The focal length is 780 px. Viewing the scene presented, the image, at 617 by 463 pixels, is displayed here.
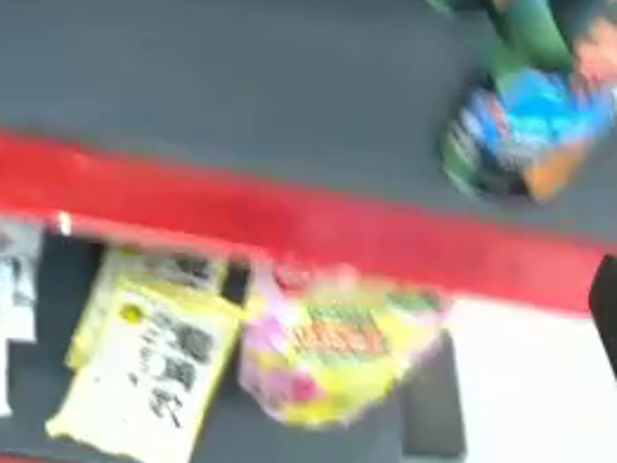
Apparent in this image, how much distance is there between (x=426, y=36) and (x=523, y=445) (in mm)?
927

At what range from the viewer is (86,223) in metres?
0.37

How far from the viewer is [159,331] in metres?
0.76

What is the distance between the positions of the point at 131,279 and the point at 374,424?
287mm

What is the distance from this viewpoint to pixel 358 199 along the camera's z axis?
36.3 cm

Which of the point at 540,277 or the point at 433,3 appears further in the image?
the point at 433,3

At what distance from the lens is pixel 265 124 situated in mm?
384

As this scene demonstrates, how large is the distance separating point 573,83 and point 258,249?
151mm

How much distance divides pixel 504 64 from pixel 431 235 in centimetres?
8.3

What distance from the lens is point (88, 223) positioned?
36.6 cm

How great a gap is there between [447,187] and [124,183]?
0.15 m

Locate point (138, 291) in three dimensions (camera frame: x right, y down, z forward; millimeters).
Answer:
(-174, 62, 787)

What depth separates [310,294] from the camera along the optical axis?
0.65m

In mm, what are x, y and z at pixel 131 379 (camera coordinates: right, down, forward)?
(-168, 141, 724)

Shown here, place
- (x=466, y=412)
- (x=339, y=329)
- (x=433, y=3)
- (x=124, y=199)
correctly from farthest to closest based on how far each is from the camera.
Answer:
1. (x=466, y=412)
2. (x=339, y=329)
3. (x=433, y=3)
4. (x=124, y=199)

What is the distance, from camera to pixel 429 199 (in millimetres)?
370

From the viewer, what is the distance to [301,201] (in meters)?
0.36

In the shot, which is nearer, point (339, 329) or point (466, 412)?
point (339, 329)

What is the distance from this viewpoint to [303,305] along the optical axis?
65.1cm

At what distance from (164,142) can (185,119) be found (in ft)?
0.07

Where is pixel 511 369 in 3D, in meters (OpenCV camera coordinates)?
(0.331, 0.230, 1.306)

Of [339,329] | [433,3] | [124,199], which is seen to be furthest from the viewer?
[339,329]

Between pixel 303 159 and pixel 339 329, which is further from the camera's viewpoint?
pixel 339 329
